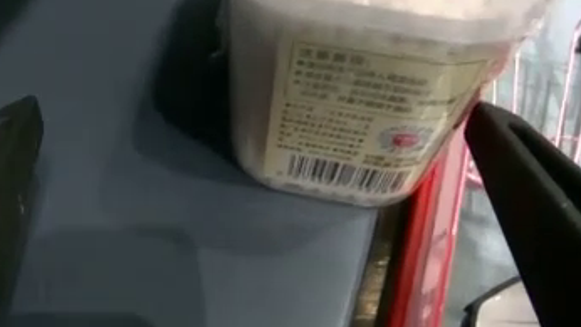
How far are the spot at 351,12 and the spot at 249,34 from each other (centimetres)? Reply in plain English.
The estimated distance from the spot at 249,34 to the spot at 351,12 is 2.1 cm.
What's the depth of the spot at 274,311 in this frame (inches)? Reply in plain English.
The spot at 274,311 has a depth from the camera of 5.5 in.
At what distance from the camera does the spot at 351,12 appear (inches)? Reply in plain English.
The distance from the camera to the spot at 351,12 is 3.6 in.
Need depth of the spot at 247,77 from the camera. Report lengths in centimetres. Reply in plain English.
The distance between the lens and the spot at 247,77 is 11.7 cm.
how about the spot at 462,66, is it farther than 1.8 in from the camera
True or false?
true
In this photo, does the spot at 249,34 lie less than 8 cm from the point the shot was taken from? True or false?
false
